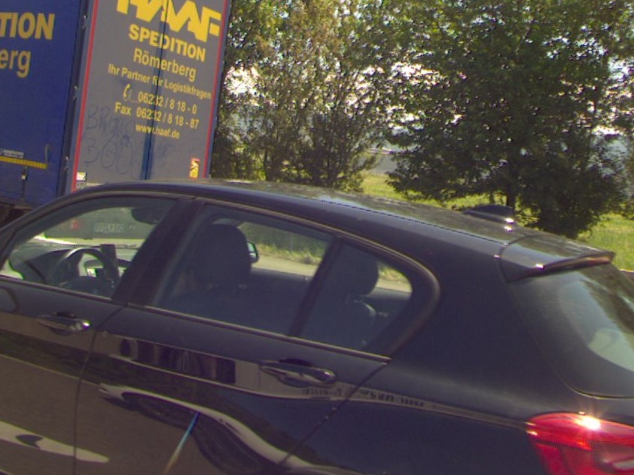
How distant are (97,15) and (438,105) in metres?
11.4

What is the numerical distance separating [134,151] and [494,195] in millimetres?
11802

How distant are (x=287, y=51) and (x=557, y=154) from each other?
794 cm

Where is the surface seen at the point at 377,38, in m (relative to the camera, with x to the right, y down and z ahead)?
(1.42, -4.50, 18.33)

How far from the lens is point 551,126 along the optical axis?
17.1 metres

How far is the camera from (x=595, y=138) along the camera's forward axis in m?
18.5

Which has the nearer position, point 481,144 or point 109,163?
point 109,163

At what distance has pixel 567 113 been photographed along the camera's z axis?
58.2ft

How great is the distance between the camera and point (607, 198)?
1686 cm

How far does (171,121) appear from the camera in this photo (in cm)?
861

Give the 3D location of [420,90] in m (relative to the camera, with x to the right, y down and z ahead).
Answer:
(2.44, -3.30, 18.41)

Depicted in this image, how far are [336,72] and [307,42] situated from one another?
396cm

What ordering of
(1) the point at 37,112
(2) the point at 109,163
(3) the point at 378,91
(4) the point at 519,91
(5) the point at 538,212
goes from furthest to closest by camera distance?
1. (3) the point at 378,91
2. (5) the point at 538,212
3. (4) the point at 519,91
4. (1) the point at 37,112
5. (2) the point at 109,163

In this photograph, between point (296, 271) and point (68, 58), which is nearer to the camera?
point (296, 271)

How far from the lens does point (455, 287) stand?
101 inches

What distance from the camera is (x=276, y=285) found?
366 centimetres

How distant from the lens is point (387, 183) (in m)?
19.9

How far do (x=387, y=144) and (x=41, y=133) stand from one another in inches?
479

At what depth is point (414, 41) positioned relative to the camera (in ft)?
66.3

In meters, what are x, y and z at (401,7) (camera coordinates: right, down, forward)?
(1.97, -5.16, 18.20)

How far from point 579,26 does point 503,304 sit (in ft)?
49.6

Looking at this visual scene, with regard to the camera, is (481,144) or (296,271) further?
(481,144)

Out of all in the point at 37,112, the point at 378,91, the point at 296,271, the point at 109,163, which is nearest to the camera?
the point at 296,271
